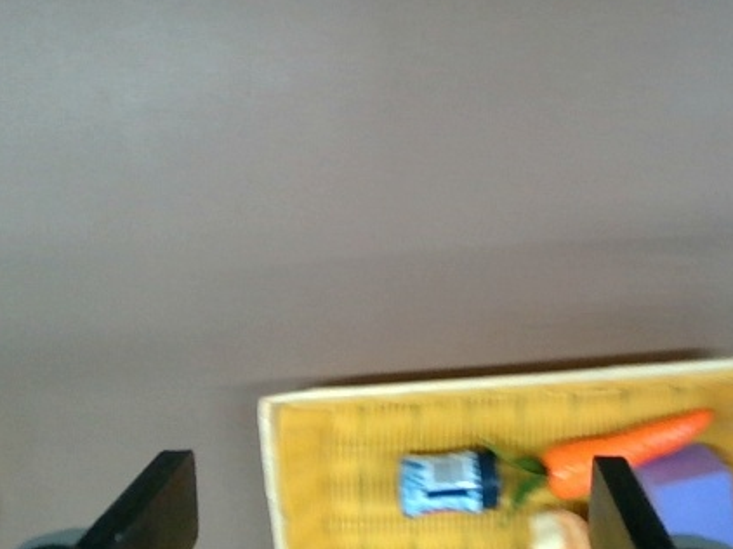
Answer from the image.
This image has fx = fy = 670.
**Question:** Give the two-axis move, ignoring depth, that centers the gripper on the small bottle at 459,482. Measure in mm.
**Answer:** 25mm right, 178mm down.

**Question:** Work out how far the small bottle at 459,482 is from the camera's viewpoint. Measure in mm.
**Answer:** Approximately 516mm.

